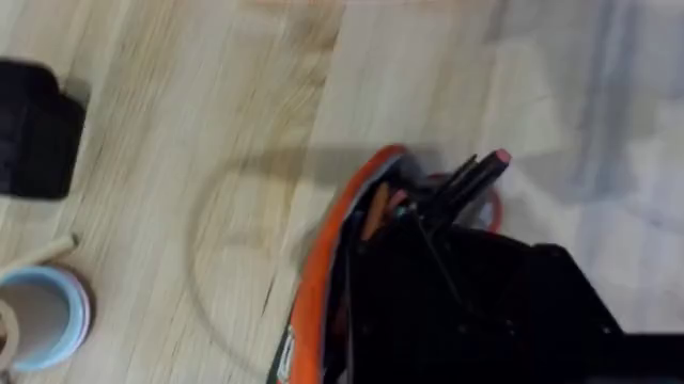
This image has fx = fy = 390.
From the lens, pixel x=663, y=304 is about 312 millimeters away.
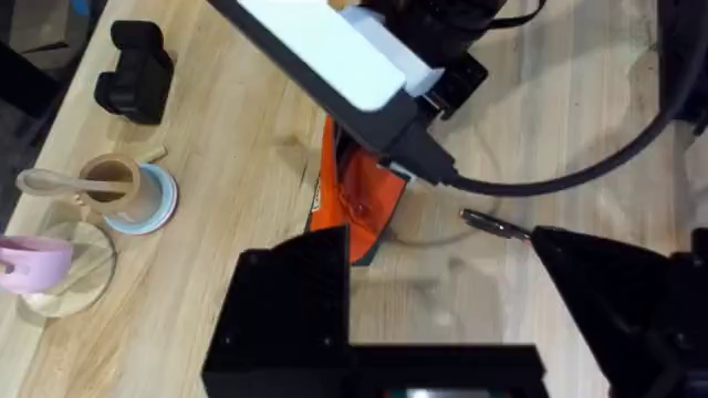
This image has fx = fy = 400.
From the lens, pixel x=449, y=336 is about 397 millimeters away.
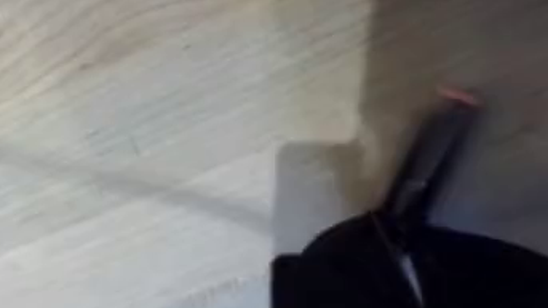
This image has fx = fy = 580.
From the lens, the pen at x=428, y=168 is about 203 millimeters away.
